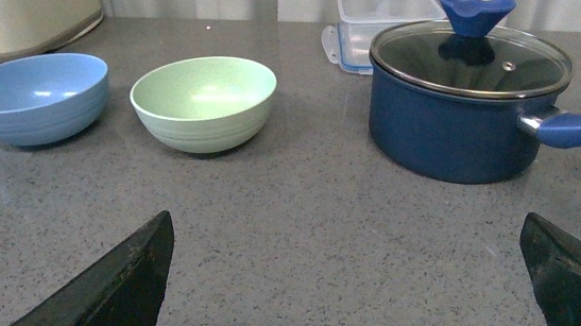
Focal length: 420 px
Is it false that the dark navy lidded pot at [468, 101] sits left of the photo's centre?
yes
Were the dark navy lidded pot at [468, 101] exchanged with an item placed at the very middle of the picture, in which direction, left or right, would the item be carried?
right
